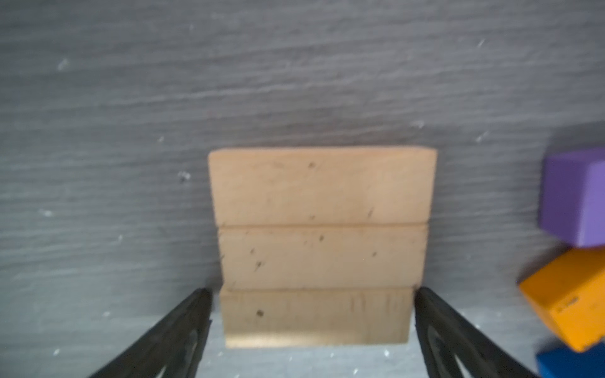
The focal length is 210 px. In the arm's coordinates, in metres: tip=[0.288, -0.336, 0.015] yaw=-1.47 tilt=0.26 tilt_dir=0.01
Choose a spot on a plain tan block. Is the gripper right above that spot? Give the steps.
Plain tan block: at (288, 318)
Spot straight below the gripper: (307, 303)
Offset right in the picture: about -0.008 m
Offset up in the picture: about 0.004 m
Picture right, in the arm's axes = (cos(yaw), sin(yaw)) = (cos(-1.47), sin(-1.47)) = (0.101, -0.995)
Picture up, in the arm's axes = (-sin(yaw), cos(yaw)) = (0.995, 0.101)
Move = offset right * picture right + offset up * picture up = -0.008 * (0.101, -0.995) + 0.004 * (0.995, 0.101) = (0.003, 0.008) m
Target = tip + move = (0.288, -0.336) + (0.003, 0.008) = (0.291, -0.328) m
Distance to move = sqrt(0.003^2 + 0.008^2) = 0.009 m
Lined up (within 0.02 m)? 0.009 < 0.02, so yes
